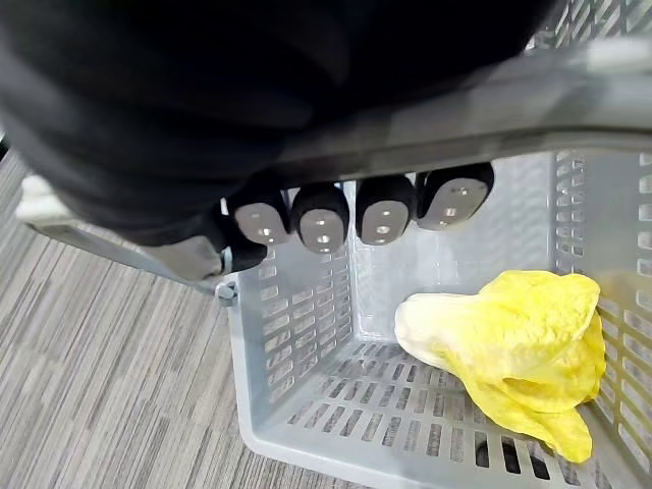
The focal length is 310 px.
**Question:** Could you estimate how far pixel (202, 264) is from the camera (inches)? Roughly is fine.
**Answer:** 4 in

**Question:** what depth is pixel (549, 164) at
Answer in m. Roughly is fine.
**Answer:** 0.28 m

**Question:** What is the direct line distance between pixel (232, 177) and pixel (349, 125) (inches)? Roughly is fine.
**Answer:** 1 in

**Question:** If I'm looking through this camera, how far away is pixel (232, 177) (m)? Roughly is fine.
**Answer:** 0.06 m

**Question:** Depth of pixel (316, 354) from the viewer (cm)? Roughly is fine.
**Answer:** 31 cm

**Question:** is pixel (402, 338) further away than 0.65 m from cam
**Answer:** nope

